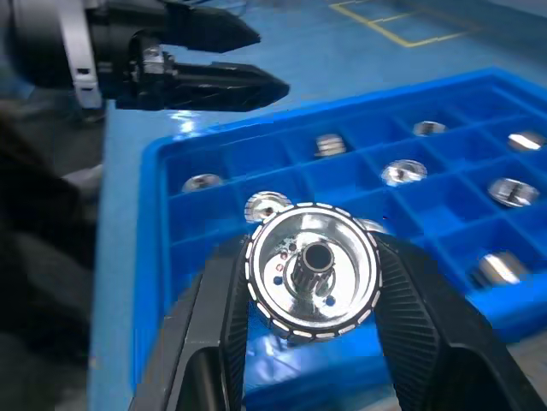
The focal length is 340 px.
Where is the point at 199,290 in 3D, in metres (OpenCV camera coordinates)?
(-0.015, 0.018, 0.071)

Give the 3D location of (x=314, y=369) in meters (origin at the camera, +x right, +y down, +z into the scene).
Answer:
(0.018, 0.066, 0.135)

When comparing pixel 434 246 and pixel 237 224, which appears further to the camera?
pixel 237 224

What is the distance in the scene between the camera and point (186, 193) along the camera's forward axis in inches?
9.73

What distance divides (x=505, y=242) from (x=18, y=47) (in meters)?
0.295

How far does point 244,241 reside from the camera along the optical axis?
90 mm

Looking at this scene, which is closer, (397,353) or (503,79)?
(397,353)

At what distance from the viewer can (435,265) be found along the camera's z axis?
7.7 cm

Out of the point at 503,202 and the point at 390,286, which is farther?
the point at 503,202

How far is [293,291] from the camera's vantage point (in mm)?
84

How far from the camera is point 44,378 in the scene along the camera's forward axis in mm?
849

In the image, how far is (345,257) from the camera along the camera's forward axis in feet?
0.287

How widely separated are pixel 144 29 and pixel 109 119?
331 millimetres

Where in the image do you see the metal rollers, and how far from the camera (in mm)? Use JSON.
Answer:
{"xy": [311, 269], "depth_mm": 77}

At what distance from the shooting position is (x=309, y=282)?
82 mm

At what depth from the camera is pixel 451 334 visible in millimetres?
61

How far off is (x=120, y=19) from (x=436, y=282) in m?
0.175

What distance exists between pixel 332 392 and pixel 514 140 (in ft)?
0.814
